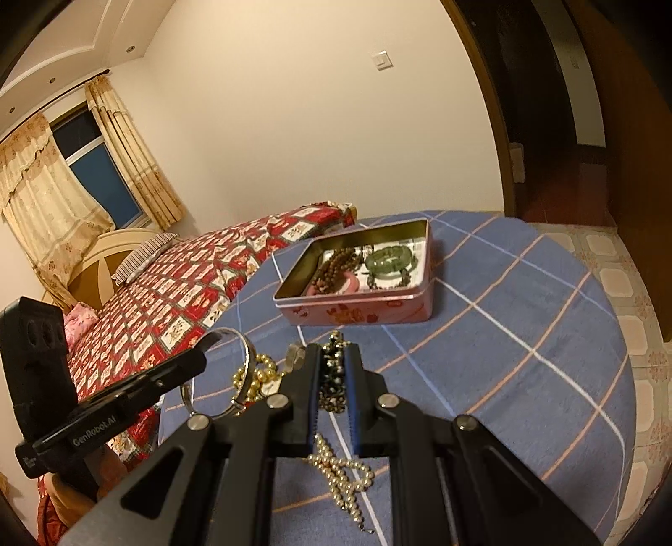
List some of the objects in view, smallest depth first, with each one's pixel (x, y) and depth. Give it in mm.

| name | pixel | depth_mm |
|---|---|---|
| pearl necklace | [332, 398] | 110 |
| green jade bracelet | [387, 261] | 341 |
| pink metal tin box | [381, 274] | 346 |
| pink bangle | [353, 286] | 358 |
| bed | [143, 323] | 673 |
| striped pillow | [141, 257] | 1531 |

